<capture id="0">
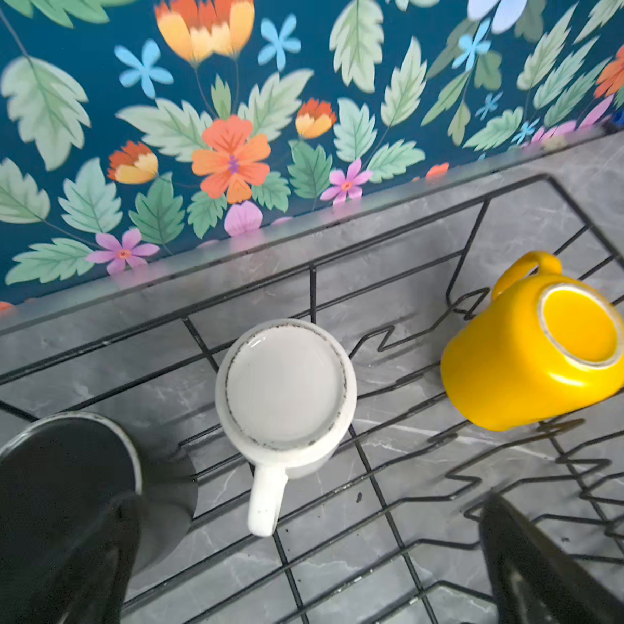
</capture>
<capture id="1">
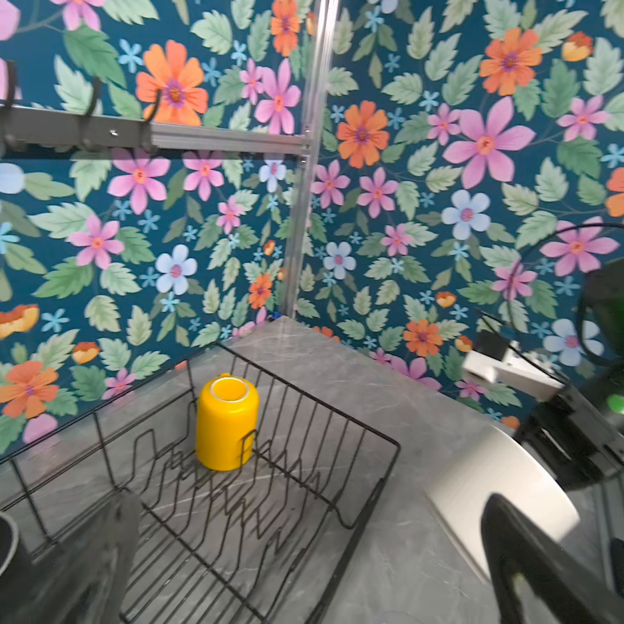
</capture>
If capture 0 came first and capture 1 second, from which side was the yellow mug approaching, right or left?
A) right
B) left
A
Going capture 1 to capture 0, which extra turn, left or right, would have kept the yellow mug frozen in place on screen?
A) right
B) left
A
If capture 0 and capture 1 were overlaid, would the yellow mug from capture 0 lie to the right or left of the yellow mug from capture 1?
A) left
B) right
B
